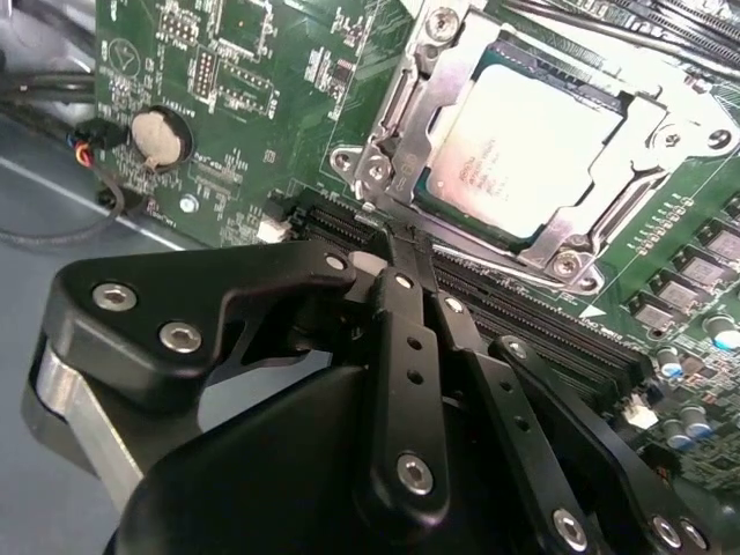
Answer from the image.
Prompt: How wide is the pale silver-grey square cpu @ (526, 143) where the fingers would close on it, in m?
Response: 0.044 meters

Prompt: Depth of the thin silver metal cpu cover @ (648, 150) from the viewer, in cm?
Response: 12.6 centimeters

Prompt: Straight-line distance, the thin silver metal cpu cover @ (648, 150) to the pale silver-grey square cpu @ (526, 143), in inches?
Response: 1.3 inches

